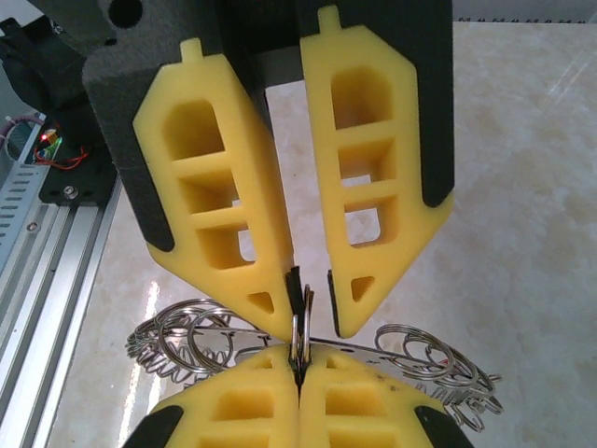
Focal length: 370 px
Q1. Find the table and give the pixel.
A1. (522, 188)

